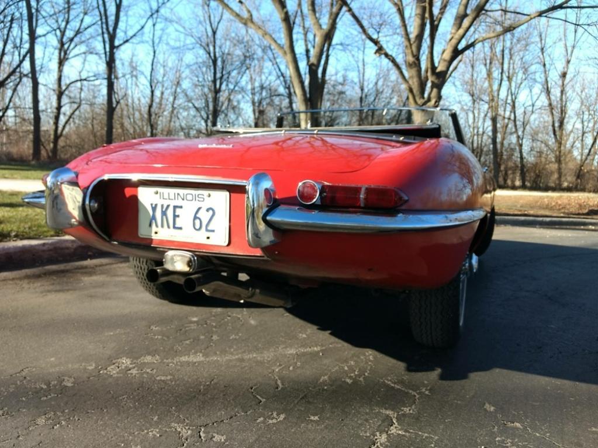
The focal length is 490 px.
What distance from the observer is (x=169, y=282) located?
3487 mm

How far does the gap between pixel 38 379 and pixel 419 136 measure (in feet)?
8.50

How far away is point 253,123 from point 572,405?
32.8 meters

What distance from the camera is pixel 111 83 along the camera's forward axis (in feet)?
83.7

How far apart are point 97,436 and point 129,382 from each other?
0.48 m

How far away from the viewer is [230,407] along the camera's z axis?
2.18 m

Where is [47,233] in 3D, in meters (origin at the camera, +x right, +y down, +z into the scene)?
(-2.92, 0.11, 5.66)

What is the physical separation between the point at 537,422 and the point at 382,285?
0.89m

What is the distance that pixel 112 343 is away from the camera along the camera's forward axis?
290 cm

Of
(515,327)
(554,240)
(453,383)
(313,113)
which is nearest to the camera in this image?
(453,383)

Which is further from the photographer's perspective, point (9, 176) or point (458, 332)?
point (9, 176)

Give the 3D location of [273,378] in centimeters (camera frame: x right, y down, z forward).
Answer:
(-13, 79, 249)

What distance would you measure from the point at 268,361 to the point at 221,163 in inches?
44.5

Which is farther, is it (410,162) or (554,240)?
(554,240)

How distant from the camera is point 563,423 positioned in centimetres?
212

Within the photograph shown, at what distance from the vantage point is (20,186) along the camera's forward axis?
37.3ft

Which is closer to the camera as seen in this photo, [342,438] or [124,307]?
[342,438]

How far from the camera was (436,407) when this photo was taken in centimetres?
224

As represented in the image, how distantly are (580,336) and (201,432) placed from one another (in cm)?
262

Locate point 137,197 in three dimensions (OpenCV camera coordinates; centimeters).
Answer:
(-80, -13, 242)

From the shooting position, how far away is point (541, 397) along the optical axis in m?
2.36

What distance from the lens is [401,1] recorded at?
36.6 feet

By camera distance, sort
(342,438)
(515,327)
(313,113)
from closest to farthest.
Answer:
(342,438) → (515,327) → (313,113)
